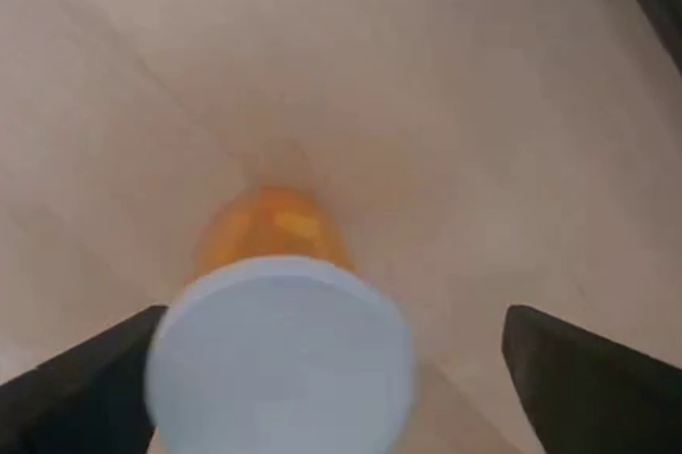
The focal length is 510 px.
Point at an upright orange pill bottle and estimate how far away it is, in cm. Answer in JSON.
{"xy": [283, 365], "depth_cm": 8.2}
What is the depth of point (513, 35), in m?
0.127
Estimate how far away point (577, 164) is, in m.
0.139
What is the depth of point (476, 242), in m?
0.145
